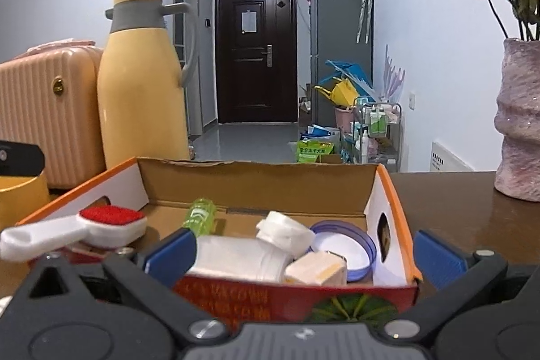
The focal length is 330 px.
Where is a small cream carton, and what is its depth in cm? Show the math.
Position in the image: (316, 272)
Opposite edges: (286, 268), (346, 268)
Apparent span = 346 - 286 = 60 px
Actual span ≈ 4.5 cm
Distance from the camera = focal length · actual span / apparent span = 330 · 4.5 / 60 = 24.8 cm
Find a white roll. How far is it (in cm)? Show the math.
Position in the image: (283, 229)
Opposite edges: (261, 220), (309, 248)
Apparent span = √((309 - 261)² + (248 - 220)²) = 56 px
Actual span ≈ 4.5 cm
Distance from the camera = focal length · actual span / apparent span = 330 · 4.5 / 56 = 26.5 cm
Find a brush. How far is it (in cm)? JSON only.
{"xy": [73, 233], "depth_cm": 20.4}
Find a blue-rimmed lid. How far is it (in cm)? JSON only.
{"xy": [349, 245], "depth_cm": 31.6}
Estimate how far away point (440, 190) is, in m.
0.49
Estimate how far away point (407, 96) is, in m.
1.85
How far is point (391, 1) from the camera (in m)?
2.10
